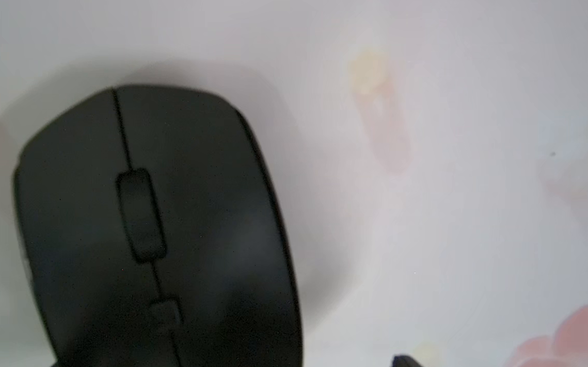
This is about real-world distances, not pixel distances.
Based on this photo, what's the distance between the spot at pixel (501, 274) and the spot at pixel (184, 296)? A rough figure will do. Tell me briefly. Straight line: 11cm.
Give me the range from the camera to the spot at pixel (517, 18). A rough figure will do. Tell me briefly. Around 10cm.
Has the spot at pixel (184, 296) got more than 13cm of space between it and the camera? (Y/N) N
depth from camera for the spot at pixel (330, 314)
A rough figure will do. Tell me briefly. About 11cm.
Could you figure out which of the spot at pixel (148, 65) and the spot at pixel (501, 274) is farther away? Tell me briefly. Looks like the spot at pixel (501, 274).
